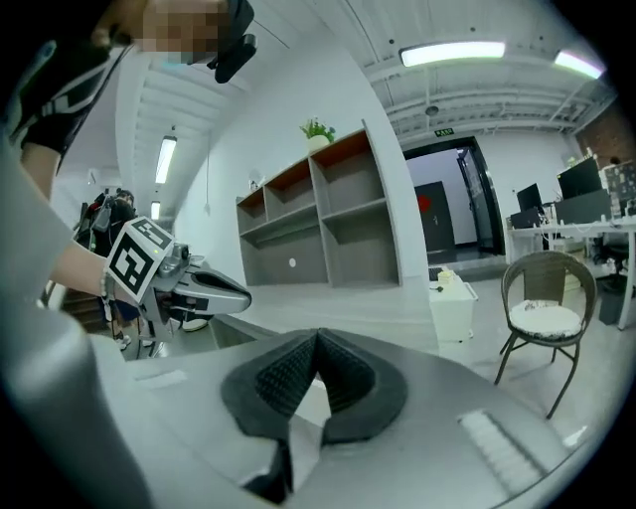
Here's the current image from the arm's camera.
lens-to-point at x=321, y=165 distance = 640 millimetres
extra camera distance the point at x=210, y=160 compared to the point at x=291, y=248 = 701 millimetres
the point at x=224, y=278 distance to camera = 222 millimetres
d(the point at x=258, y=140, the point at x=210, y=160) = 1180 millimetres
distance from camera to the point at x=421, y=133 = 2006 millimetres
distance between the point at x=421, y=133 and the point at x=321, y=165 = 2970 millimetres
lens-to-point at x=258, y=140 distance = 949 millimetres
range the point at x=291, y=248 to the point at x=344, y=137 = 595 millimetres
